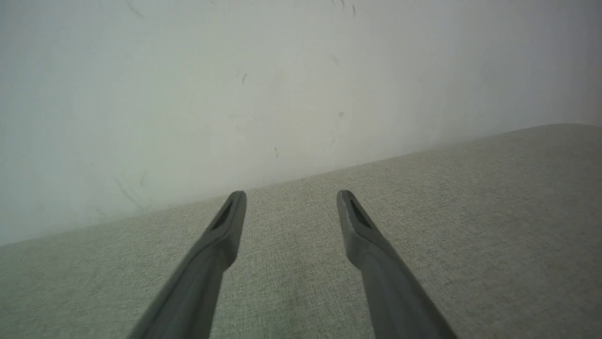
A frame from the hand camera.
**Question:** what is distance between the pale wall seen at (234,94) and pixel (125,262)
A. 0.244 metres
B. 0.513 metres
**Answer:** A

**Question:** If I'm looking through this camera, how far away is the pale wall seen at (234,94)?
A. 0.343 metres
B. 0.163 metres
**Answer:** A

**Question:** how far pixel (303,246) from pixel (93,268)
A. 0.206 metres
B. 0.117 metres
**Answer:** A

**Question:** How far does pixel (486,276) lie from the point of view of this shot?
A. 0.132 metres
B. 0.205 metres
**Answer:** A

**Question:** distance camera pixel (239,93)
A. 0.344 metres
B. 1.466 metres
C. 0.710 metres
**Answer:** A

